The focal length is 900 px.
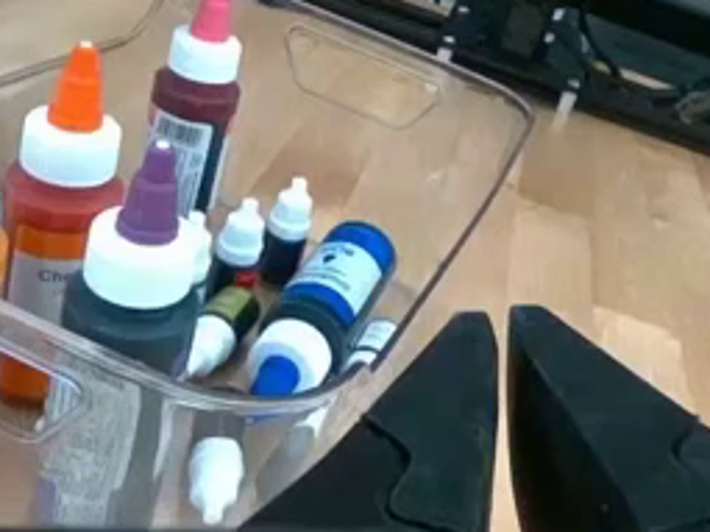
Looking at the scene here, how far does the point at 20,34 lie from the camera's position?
57.2cm

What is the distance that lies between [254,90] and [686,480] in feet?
1.796

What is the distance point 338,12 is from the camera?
78.3 cm

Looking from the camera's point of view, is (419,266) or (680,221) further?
(680,221)

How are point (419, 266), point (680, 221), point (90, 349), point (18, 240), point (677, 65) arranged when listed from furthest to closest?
point (677, 65)
point (680, 221)
point (419, 266)
point (18, 240)
point (90, 349)

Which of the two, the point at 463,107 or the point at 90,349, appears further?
the point at 463,107

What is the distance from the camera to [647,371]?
43.8 centimetres

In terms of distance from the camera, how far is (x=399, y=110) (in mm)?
625

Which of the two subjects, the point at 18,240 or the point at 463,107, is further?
the point at 463,107

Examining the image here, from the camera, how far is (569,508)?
7.7 cm

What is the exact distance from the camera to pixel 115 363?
7.51 inches

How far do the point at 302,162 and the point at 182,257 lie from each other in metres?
0.297

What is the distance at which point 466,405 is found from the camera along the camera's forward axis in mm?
78

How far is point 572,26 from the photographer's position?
711 millimetres

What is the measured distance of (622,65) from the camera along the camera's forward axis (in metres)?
0.801

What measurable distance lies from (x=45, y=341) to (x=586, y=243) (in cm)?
40.3

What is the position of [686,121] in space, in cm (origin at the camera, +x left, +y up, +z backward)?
(-28.6, 12.5, -75.0)

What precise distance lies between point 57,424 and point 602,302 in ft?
1.120

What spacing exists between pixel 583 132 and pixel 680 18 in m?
0.271

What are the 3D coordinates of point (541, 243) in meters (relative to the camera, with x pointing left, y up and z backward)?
(-0.110, 0.014, -0.524)

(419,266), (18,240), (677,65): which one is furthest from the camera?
(677,65)

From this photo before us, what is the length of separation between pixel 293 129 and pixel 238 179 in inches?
3.46

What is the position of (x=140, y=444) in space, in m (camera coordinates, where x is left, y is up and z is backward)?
(0.045, -0.037, -0.199)
